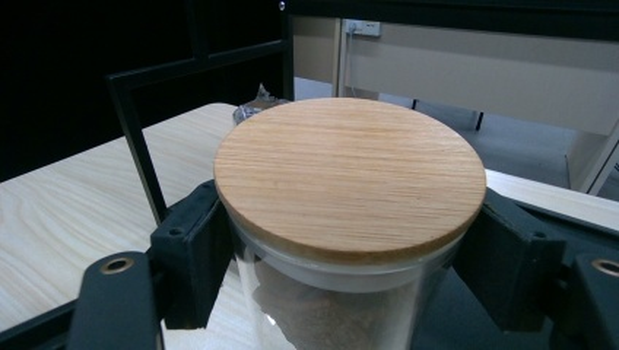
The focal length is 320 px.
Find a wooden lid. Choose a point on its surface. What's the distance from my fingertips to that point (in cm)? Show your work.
Where the fingertips would meet: pixel (334, 193), depth ~ 11.2 cm
Wooden lid: pixel (351, 178), depth ~ 6.3 cm
Forward = object depth - fingertip depth = 6.3 - 11.2 = -4.9 cm
Right of the fingertips ~ 0.0 cm
Down from the fingertips ~ -0.6 cm
Distance = sqrt(forward**2 + right**2 + down**2) = sqrt((-4.9)**2 + 0.0**2 + (-0.6)**2) = 4.9 cm
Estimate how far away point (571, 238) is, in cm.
26.8
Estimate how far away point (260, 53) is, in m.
0.327
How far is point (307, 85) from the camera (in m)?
2.658
